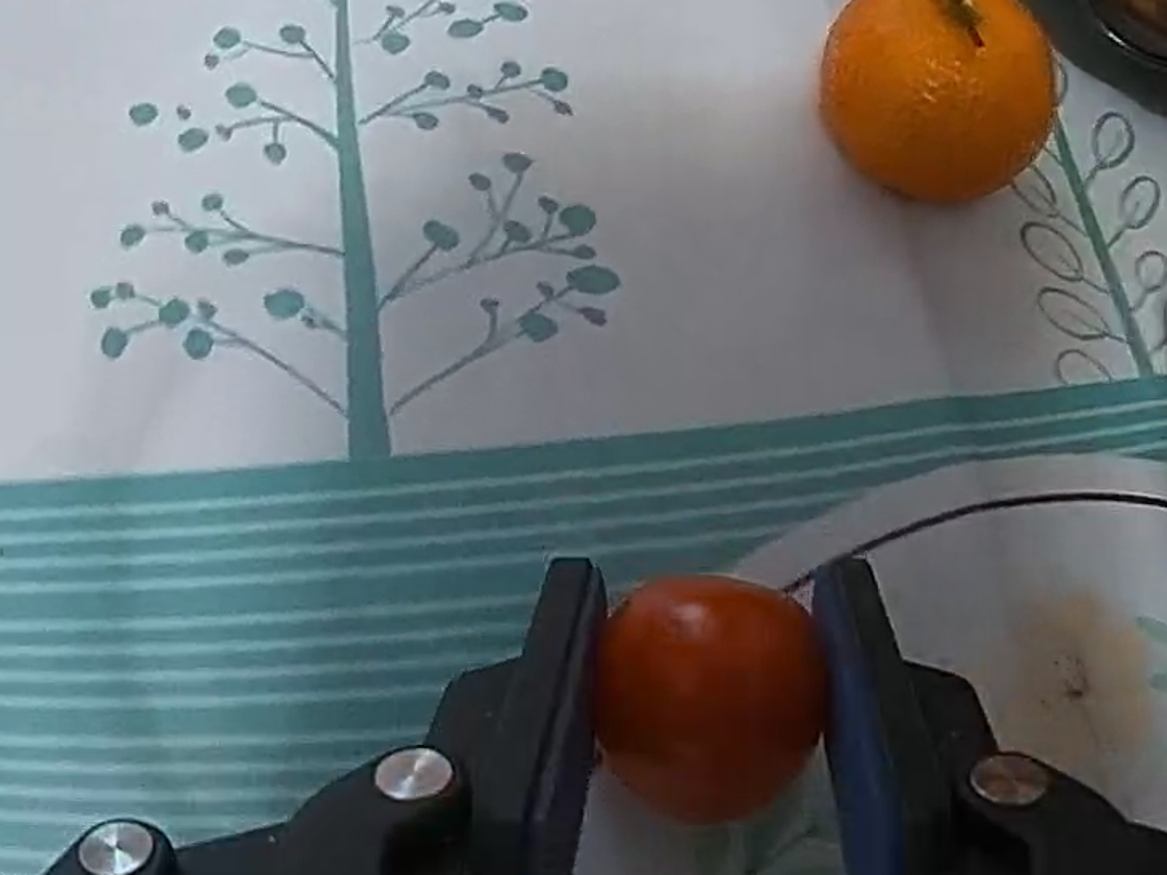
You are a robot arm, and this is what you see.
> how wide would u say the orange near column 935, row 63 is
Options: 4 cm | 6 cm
4 cm
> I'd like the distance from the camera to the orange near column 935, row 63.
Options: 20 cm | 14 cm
14 cm
